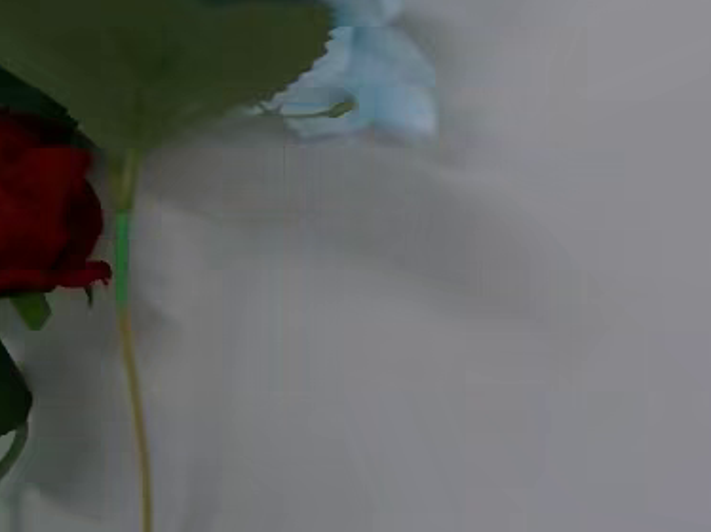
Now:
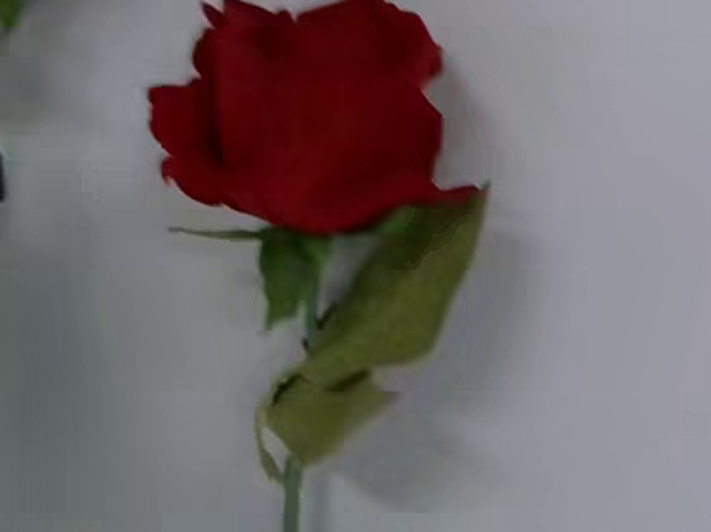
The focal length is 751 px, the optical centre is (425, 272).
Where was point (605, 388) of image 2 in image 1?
[235, 414]
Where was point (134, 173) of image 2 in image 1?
out of view
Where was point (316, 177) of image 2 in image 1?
out of view
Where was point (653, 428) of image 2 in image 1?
[271, 447]
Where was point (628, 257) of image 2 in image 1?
[249, 308]
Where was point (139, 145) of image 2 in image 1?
out of view
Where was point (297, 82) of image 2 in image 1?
out of view
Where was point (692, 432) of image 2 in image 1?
[301, 450]
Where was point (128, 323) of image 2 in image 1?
out of view
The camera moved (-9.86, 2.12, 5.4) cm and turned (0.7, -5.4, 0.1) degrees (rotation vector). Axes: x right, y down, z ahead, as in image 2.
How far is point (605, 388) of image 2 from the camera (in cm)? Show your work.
In image 1: (235, 414)
Lens distortion: small
Corrected for the turn = (235, 414) rotated by (-0.7, 5.4, -0.1) degrees = (309, 421)
Parallax in x = 309 - 605 = -296 px
Pixels from centre = 309 - 425 = -116 px
Depth = (focal length * move right - pixels from centre * move ahead) / parallax = (751 * (-9.86) - (-116) * 5.4) / (-296) = (-7404.86 - (-626.4)) / (-296) = -6778.46 / (-296) = 22.9 cm
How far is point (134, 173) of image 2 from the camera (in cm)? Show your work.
In image 1: out of view, so can't triangulate
Estimated depth ≈ 27.0 cm
